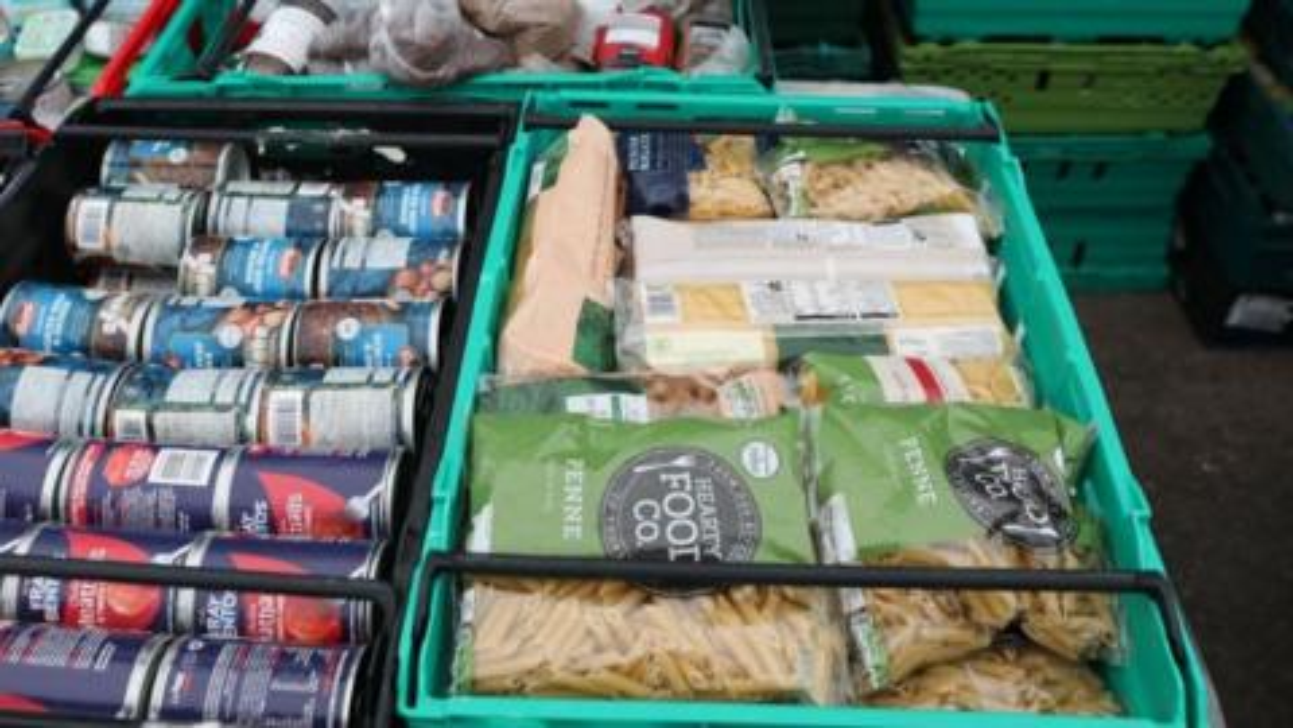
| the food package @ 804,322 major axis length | 260 mm. |
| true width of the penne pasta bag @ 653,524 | 213 mm. |
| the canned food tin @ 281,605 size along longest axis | 116 mm. |
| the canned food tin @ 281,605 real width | 61 mm. |
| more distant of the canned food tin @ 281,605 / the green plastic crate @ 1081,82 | The green plastic crate. |
